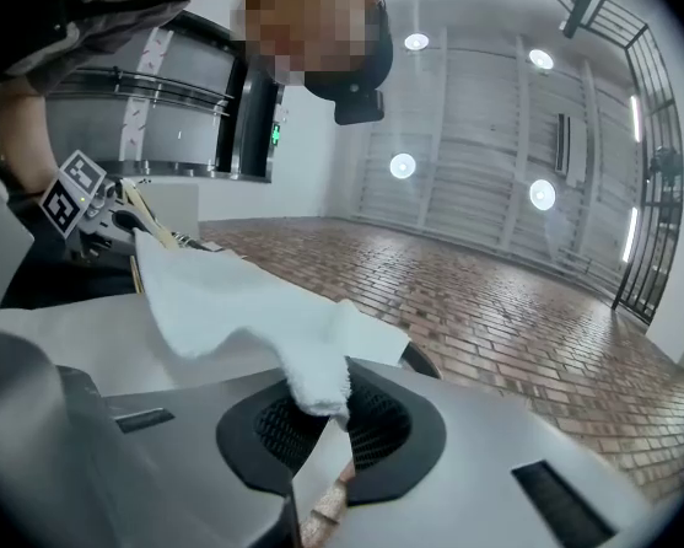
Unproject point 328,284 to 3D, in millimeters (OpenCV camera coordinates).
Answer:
(-63, 49, 859)

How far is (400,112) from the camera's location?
3305mm

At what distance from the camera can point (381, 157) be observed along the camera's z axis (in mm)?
3862

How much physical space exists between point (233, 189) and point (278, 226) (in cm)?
87.4

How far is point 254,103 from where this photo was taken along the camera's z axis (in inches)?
70.33

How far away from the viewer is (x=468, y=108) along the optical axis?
2.66 metres

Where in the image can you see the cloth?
(242, 307)

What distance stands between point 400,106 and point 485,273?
4253 mm

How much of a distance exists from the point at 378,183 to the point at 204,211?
3661mm

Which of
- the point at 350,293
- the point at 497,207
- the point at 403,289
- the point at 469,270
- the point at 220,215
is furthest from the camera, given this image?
the point at 497,207

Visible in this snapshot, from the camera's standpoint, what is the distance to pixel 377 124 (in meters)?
3.63

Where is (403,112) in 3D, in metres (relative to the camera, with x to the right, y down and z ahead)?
(1.432, -3.713, 3.284)

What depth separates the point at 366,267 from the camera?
1167 mm

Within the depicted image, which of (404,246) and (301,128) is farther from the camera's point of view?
(301,128)

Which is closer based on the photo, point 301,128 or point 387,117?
point 301,128

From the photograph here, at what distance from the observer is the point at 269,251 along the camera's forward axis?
1164 mm

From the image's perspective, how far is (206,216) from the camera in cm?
189.5

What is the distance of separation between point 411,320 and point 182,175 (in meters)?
2.52
